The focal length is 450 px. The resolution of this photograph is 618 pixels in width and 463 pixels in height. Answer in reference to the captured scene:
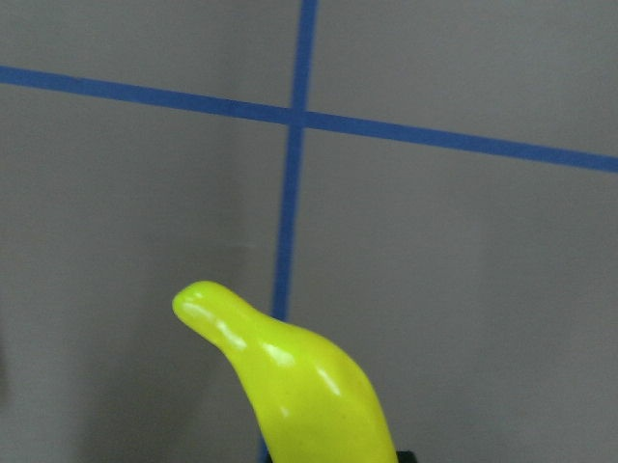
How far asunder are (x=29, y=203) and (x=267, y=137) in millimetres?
151

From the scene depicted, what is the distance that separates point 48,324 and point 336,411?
0.211m

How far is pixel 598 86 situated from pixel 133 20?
11.35 inches

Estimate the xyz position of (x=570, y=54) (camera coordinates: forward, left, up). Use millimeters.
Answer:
(276, -162, 111)

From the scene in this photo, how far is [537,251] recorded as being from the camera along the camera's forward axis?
0.907 ft

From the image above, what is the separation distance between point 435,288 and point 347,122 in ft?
0.380

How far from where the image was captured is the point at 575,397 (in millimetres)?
277

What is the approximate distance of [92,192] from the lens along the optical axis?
0.273 m

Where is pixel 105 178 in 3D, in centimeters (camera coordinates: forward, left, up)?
(27.3, 12.4, 3.3)

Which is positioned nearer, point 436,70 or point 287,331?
point 287,331

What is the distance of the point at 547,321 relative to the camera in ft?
0.908

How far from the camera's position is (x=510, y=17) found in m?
0.275

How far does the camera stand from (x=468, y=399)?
277mm

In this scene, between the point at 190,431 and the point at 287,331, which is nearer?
the point at 287,331

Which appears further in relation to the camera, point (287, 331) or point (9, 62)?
point (9, 62)

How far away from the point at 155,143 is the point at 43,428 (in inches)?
7.44

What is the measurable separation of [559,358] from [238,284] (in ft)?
0.668

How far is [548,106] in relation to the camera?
276mm

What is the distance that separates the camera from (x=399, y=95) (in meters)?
0.275

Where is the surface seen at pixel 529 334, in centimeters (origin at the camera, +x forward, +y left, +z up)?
(27.7, -13.6, -6.2)

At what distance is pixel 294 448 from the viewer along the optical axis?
0.149m
